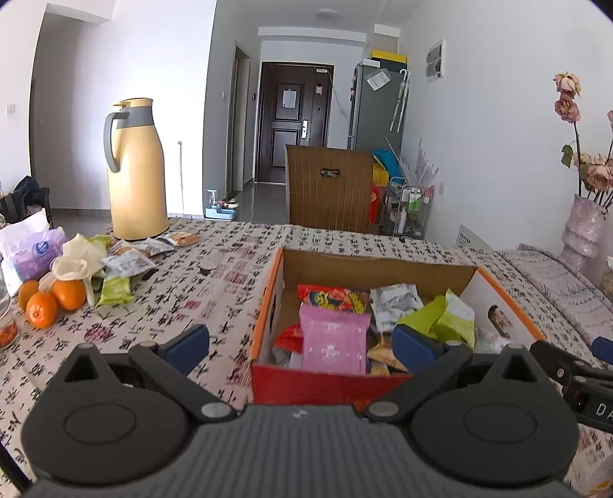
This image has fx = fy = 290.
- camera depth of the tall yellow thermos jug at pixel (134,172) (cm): 51.0
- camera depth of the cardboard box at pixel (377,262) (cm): 41.6
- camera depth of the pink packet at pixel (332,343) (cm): 26.2
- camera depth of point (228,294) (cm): 41.9
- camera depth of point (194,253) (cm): 53.2
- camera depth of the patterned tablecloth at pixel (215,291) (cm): 42.0
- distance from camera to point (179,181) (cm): 264.9
